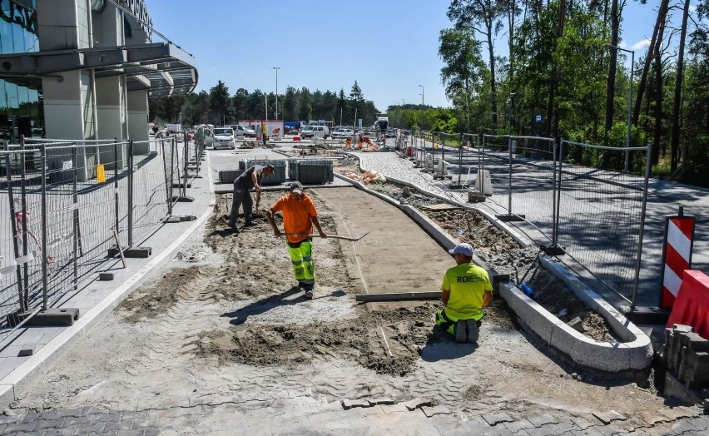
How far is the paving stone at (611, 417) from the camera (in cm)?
507.2
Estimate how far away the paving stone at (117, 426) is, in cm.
487.9
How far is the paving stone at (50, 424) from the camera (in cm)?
492.2
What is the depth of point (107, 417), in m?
5.006
